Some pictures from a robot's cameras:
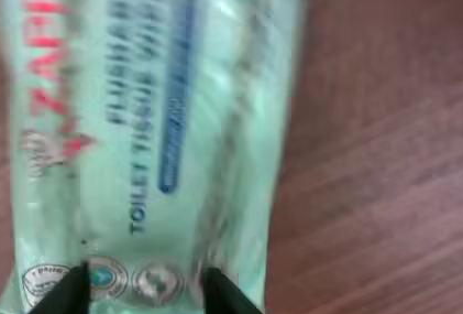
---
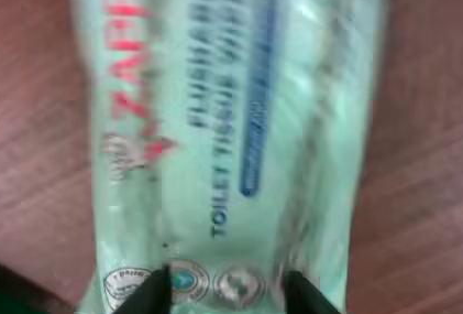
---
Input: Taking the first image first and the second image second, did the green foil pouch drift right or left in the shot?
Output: right
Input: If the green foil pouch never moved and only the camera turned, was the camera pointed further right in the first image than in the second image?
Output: yes
